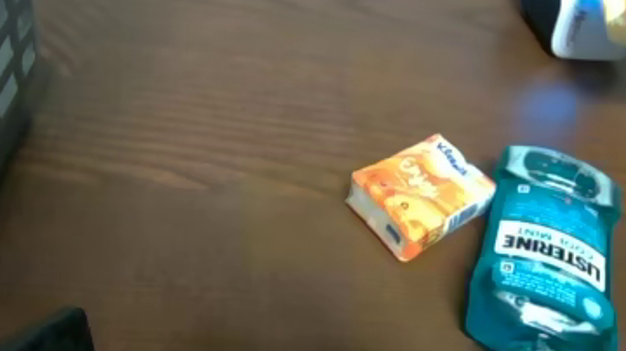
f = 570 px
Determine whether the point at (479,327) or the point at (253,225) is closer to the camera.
The point at (479,327) is closest.
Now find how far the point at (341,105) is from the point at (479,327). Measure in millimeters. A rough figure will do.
They're about 190 mm apart.
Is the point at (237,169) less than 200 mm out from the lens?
no
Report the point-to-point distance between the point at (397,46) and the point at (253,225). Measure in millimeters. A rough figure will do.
approx 226 mm
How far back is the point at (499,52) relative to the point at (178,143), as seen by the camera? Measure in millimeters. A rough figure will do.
About 120 mm further away.
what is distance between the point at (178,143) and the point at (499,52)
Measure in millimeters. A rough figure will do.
About 288 mm apart.
